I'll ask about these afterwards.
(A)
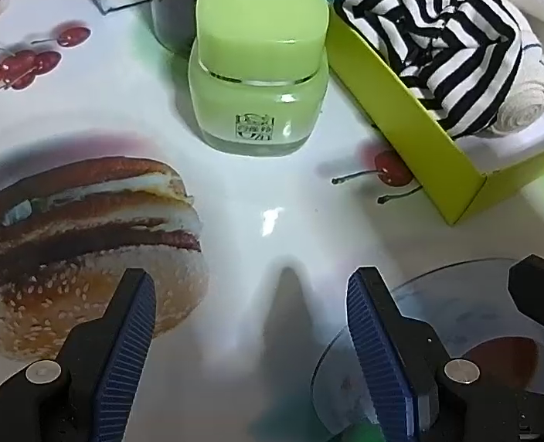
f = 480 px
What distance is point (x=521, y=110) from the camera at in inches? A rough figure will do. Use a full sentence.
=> The range from the camera to point (x=521, y=110) is 7 inches.
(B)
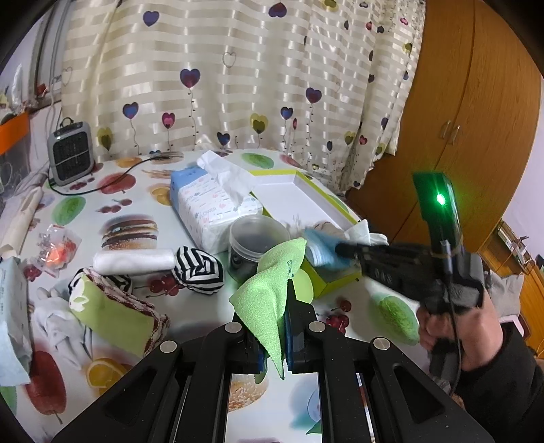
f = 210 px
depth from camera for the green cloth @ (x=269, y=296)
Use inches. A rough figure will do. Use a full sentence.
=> The green cloth @ (x=269, y=296) appears at a camera distance of 4 inches.
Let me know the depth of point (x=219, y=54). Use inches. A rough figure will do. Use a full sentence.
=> The distance from the camera to point (x=219, y=54) comes out to 17 inches.
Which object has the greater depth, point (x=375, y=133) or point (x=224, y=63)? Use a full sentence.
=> Ranking point (x=375, y=133) and point (x=224, y=63) by depth, the farther comes out as point (x=375, y=133).
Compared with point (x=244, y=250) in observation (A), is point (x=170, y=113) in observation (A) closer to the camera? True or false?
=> false
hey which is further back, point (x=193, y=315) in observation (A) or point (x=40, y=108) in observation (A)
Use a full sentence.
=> Between point (x=193, y=315) in observation (A) and point (x=40, y=108) in observation (A), the one lying at greater depth is point (x=40, y=108) in observation (A).
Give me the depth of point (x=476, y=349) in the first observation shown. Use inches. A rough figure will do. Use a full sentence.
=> Measured from the camera, point (x=476, y=349) in the first observation shown is 6 inches away.
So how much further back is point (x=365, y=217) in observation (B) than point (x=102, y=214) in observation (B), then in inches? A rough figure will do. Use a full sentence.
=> The camera's distance to point (x=365, y=217) in observation (B) is greater than its distance to point (x=102, y=214) in observation (B) by 33 inches.
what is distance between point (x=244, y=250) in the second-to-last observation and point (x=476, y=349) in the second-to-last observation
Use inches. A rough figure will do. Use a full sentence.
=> The segment joining point (x=244, y=250) in the second-to-last observation and point (x=476, y=349) in the second-to-last observation has a length of 4 inches.
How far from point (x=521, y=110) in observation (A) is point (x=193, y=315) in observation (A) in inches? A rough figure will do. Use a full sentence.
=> The distance of point (x=193, y=315) in observation (A) from point (x=521, y=110) in observation (A) is about 6 inches.
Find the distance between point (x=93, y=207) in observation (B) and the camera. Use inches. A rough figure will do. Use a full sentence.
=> The estimated depth of point (x=93, y=207) in observation (B) from the camera is 11 inches.
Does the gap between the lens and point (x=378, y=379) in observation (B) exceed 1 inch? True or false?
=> true
